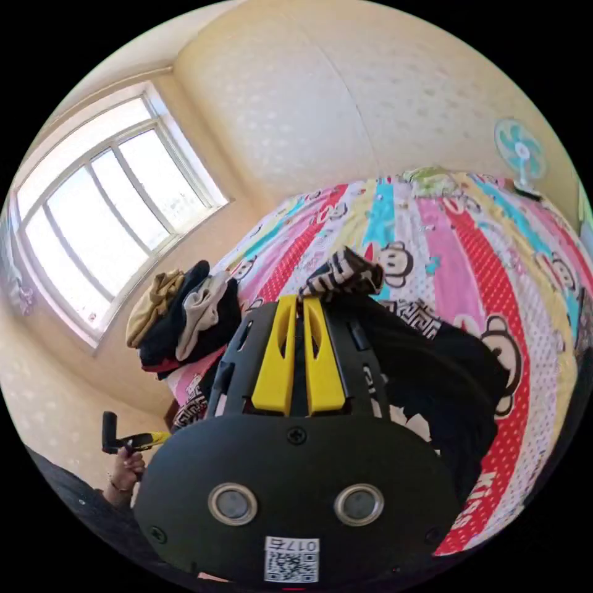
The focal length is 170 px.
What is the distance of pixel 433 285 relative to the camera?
1.355ft

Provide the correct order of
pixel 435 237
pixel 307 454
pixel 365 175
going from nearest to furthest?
1. pixel 307 454
2. pixel 435 237
3. pixel 365 175

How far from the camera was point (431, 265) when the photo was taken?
1.492 feet

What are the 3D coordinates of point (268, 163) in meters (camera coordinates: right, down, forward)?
(-0.300, -1.525, 1.526)

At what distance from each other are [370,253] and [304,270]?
0.27 meters

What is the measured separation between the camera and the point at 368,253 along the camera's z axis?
2.025ft

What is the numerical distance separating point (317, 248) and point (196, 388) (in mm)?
770

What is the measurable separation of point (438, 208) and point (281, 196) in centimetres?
163.9

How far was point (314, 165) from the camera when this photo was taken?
4.472ft

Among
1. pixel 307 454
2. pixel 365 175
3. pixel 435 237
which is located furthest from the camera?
pixel 365 175

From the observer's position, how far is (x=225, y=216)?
69.17 inches

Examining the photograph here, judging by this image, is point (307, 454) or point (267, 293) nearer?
point (307, 454)

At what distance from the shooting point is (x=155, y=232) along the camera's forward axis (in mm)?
1380

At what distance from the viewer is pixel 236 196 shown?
5.952ft

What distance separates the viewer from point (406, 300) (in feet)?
1.41

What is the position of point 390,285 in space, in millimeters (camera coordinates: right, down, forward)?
(292, -54, 486)

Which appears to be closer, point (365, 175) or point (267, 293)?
point (267, 293)

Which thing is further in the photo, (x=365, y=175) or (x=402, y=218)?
(x=365, y=175)

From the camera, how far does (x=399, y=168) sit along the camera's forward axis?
3.389 feet

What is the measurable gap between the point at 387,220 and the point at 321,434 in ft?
3.02

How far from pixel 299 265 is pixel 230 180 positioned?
1861 millimetres

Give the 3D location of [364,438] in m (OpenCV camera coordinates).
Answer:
(0.022, 0.043, 0.043)

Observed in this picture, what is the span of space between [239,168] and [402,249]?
7.021 ft
